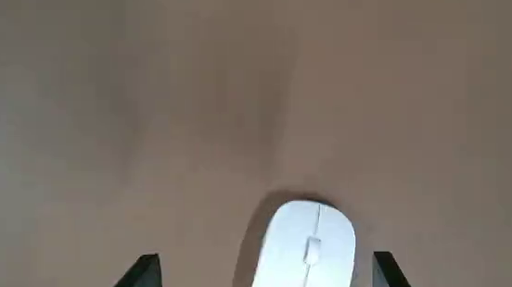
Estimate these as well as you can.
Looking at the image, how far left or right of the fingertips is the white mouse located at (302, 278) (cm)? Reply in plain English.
The left/right gap between the gripper fingers and the white mouse located at (302, 278) measures 1.6 cm to the right.
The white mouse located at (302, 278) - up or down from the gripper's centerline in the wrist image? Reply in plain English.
In the camera picture, the jaws need to travel toward the white mouse located at (302, 278) by going down.
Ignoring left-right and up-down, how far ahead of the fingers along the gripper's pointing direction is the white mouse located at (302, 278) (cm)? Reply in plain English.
The axial distance from the jaws to the white mouse located at (302, 278) is 5.3 cm.
